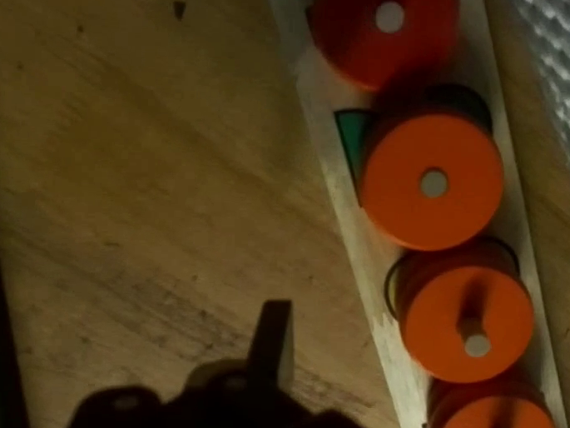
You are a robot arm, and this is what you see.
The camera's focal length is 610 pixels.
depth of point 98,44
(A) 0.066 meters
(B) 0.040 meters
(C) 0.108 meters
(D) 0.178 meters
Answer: (D)
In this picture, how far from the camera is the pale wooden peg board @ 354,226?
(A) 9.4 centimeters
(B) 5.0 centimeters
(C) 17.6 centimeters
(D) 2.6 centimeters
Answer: (C)
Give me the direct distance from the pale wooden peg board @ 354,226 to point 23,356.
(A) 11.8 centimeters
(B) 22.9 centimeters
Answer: (A)
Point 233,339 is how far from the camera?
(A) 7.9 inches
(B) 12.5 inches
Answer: (A)
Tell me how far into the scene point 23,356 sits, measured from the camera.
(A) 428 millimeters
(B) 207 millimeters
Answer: (B)
